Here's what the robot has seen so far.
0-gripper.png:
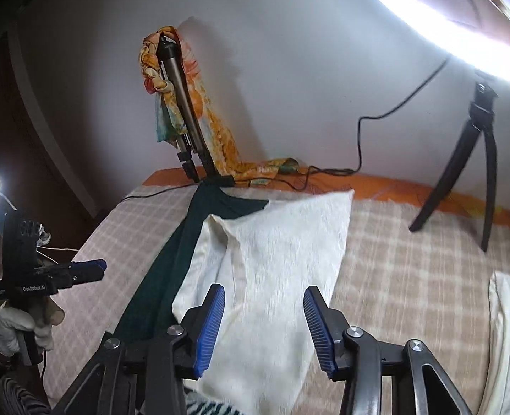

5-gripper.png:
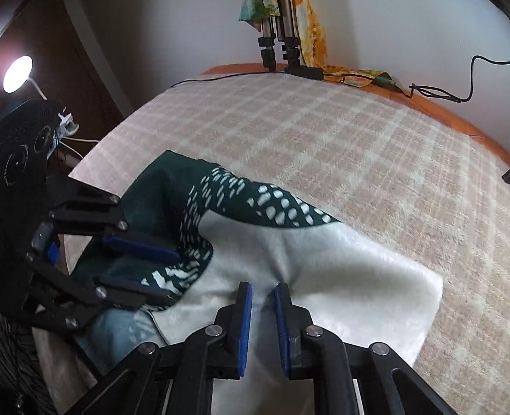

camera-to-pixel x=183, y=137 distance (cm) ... 25.7
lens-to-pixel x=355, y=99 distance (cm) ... 23.5
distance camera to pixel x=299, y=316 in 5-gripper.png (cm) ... 8.1
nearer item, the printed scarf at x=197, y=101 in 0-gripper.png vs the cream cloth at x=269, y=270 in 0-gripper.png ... cream cloth
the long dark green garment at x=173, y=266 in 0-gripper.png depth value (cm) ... 26.5
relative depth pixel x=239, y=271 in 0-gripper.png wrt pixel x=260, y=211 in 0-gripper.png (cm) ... -6.4
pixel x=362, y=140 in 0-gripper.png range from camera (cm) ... 30.0
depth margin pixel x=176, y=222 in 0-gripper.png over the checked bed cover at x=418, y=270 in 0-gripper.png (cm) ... 18.5
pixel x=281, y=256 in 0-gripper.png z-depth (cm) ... 24.7
